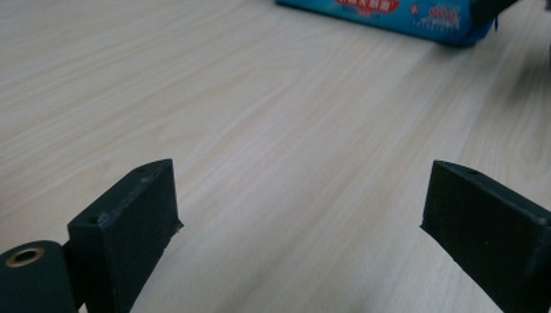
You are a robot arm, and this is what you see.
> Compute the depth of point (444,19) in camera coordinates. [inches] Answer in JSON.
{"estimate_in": 9.9}
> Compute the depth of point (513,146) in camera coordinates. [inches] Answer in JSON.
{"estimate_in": 7.2}
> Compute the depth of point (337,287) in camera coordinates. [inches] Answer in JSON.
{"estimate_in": 4.9}
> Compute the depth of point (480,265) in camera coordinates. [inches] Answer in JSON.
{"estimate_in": 3.0}
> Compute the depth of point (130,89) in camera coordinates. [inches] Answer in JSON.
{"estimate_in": 8.1}
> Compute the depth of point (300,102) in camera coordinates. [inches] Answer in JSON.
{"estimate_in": 8.1}
